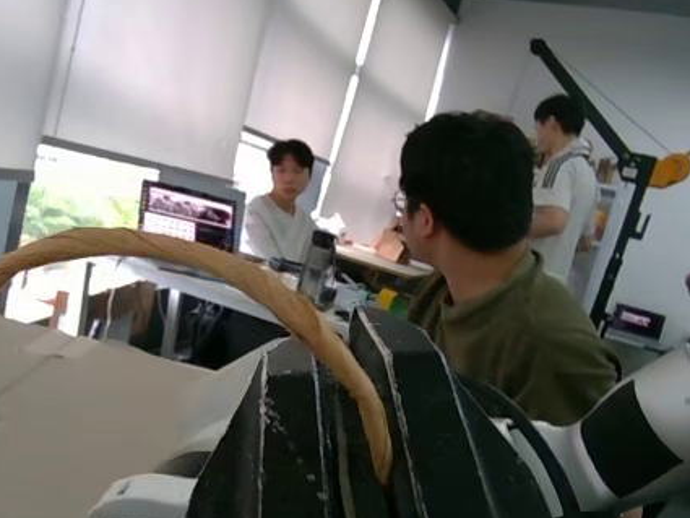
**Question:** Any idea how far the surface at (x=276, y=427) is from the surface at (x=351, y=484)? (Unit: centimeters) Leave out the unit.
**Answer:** 0.9

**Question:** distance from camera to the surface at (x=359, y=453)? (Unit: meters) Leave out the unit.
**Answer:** 0.065

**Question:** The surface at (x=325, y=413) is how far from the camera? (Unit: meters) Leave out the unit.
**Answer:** 0.067

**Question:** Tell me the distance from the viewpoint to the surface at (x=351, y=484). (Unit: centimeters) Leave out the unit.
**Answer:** 6.2

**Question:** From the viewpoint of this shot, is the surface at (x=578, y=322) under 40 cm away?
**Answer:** No

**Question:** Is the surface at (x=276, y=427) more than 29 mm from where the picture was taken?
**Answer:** Yes

